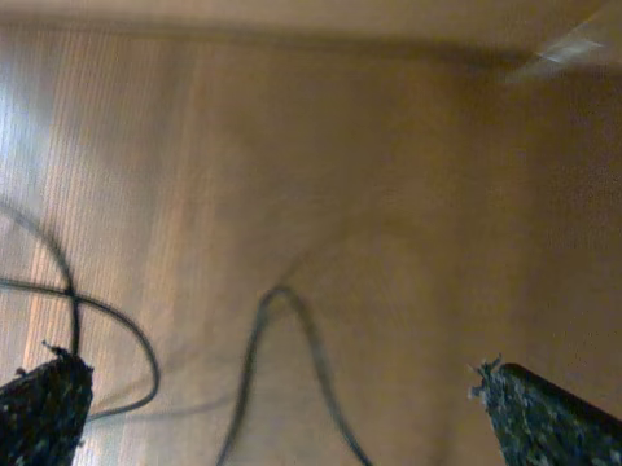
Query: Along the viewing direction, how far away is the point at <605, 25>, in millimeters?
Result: 234 mm.
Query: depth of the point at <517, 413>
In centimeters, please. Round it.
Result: 9 cm.
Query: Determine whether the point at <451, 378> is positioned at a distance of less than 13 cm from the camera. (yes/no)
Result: No.
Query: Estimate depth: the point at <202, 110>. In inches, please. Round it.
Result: 10 in.
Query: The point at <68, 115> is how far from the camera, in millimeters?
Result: 249 mm.
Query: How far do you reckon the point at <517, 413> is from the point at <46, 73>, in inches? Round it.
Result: 12 in.
